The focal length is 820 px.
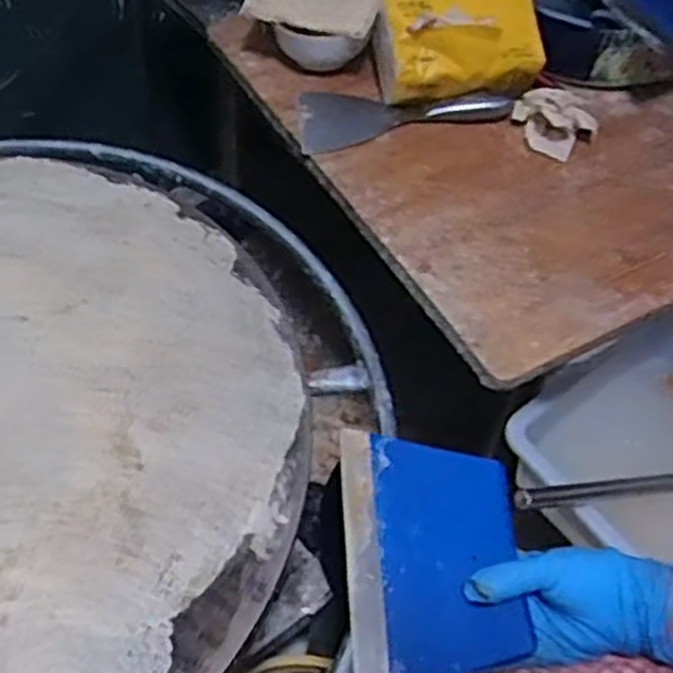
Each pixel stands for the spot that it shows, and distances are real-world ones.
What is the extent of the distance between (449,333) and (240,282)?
18.5 centimetres

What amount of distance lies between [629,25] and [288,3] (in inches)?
13.59

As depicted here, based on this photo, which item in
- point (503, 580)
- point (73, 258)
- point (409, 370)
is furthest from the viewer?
point (409, 370)

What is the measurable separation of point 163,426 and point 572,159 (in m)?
0.50

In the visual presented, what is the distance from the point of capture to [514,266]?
2.504ft

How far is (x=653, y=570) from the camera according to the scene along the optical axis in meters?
0.58

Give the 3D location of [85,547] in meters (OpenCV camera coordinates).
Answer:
(-0.174, 0.146, 0.565)

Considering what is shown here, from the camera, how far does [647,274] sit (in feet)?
2.50

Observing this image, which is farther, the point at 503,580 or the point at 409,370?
the point at 409,370

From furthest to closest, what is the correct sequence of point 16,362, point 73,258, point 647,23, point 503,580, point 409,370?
point 409,370
point 647,23
point 73,258
point 16,362
point 503,580

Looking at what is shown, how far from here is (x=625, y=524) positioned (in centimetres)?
88.0

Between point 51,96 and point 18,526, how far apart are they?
834mm

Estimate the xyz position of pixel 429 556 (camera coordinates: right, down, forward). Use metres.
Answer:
(0.065, 0.156, 0.610)

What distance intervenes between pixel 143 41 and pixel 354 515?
34.46 inches

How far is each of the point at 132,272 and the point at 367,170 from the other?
26.4cm

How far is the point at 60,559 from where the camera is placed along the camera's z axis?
0.56 m

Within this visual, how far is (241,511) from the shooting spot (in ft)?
1.93

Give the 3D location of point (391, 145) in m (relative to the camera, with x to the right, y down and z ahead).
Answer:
(0.056, -0.195, 0.841)

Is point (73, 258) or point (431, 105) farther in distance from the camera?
point (431, 105)

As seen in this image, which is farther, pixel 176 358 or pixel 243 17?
pixel 243 17

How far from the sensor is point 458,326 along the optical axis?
71.6cm

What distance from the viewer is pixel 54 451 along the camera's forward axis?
1.987 ft

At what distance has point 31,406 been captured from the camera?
625 mm
